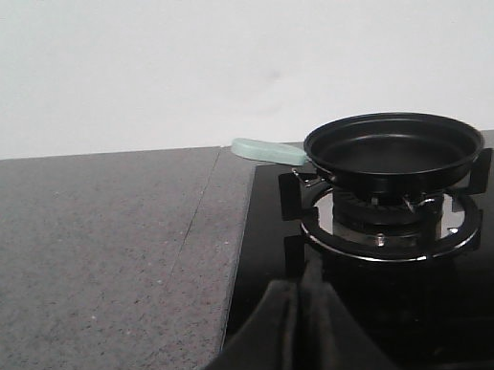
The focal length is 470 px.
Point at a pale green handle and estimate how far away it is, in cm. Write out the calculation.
Position in the image: (258, 150)
Edge pixels: (231, 146), (307, 157)
Size in pixels = √((307 − 231)² + (157 − 146)²) = 77 px
Real size ≈ 6.3 cm
Distance = focal length × real size ÷ size in pixels = 470 × 6.3 ÷ 77 = 38.5 cm
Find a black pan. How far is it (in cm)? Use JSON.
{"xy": [379, 153], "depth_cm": 50.2}
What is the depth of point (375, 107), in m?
0.716
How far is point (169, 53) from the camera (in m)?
0.667
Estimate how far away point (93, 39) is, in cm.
65.5
